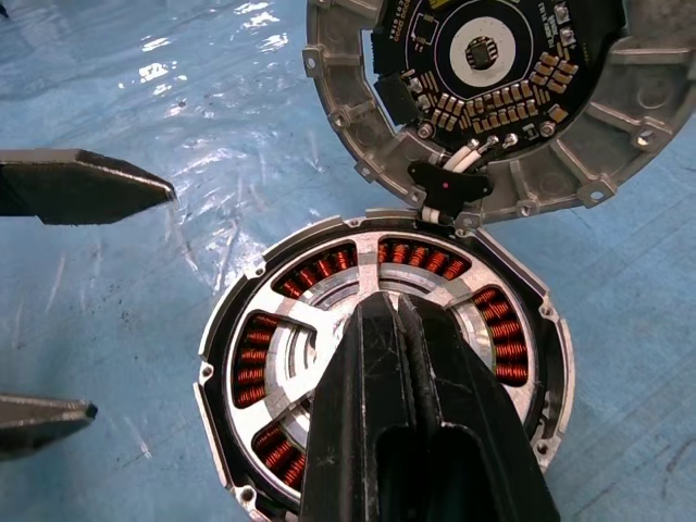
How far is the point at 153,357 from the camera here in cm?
16.2

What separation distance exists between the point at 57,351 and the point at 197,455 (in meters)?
0.09

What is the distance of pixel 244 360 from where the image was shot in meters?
0.12

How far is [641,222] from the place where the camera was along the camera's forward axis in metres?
0.16

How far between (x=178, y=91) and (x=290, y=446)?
0.29 meters

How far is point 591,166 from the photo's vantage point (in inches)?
4.05

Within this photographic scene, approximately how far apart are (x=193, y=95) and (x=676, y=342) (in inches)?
12.19

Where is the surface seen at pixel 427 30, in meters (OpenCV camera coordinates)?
(0.022, -0.058, 0.106)

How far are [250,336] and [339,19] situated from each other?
0.09 meters

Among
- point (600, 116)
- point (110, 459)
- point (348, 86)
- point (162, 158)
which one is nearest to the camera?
point (600, 116)

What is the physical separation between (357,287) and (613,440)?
0.08 m

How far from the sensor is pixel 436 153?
12.0cm

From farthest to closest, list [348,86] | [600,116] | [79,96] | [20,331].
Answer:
[79,96]
[20,331]
[348,86]
[600,116]

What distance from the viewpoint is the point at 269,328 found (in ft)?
0.41

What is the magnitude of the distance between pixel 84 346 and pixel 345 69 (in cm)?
14.9

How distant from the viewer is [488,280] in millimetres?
116

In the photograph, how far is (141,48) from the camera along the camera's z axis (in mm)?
386

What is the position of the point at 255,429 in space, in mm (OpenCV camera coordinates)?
(-21, 41, 105)

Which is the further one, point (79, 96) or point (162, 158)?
point (79, 96)

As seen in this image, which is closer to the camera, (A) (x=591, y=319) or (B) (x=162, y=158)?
(A) (x=591, y=319)

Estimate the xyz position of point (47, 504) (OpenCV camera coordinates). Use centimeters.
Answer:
(-9.2, 7.6, 13.2)

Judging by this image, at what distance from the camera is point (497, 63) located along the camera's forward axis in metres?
0.10

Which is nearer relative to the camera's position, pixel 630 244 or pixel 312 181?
pixel 630 244
